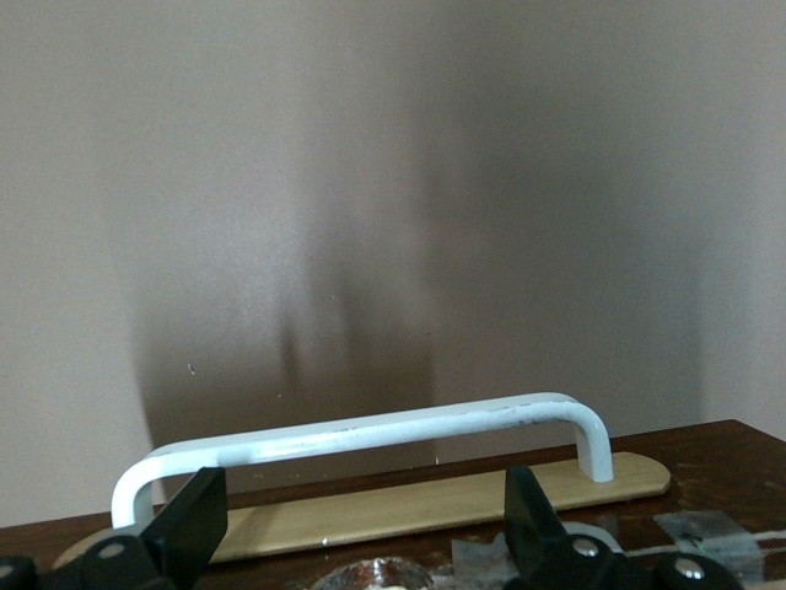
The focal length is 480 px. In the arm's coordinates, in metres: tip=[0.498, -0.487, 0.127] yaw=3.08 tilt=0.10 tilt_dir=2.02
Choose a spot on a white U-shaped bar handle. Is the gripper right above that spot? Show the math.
White U-shaped bar handle: pixel (367, 433)
Where the gripper would land: (369, 362)
Error right in the image ≈ 0.001 m
Error up in the image ≈ 0.019 m (measured parallel to the ground, though from here the point appears below the landing spot)
Image right, in the arm's axes = (cos(yaw), sin(yaw)) = (cos(3.08), sin(3.08)) = (-0.998, 0.062)
Image up, in the arm's axes = (-sin(yaw), cos(yaw)) = (-0.062, -0.998)
Move = error right · image right + error up · image up = 0.001 · (-0.998, 0.062) + 0.019 · (-0.062, -0.998) = (-0.002, -0.019) m
Target = tip + move = (0.498, -0.487) + (-0.002, -0.019) = (0.496, -0.506) m
Length of the move = √((-0.002)² + (-0.019)²) = 0.019 m
Lined up (within 0.02 m)? 0.019 < 0.02, so yes
